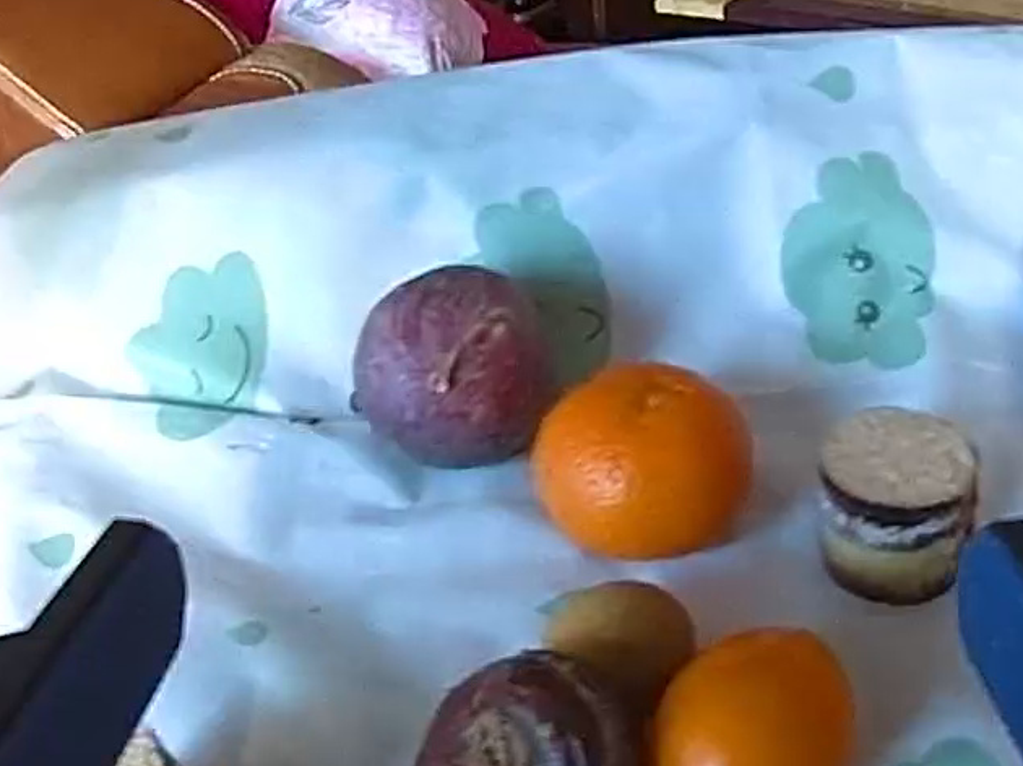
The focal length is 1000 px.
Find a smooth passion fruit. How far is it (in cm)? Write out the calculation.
Location: (453, 367)
Opposite edges: (454, 265), (454, 468)
Size in the image = 468 − 265 = 203 px
Actual size ≈ 4.8 cm
Depth = focal length × actual size / size in the image = 1000 × 4.8 / 203 = 23.6 cm
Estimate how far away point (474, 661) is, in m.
0.194
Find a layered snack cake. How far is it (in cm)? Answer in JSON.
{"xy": [897, 505], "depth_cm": 18.0}
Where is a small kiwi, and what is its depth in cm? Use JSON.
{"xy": [621, 635], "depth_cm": 17.3}
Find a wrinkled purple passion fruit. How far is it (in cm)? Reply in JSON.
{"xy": [526, 761], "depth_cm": 14.6}
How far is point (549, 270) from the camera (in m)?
0.273
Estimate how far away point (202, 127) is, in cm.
31.4
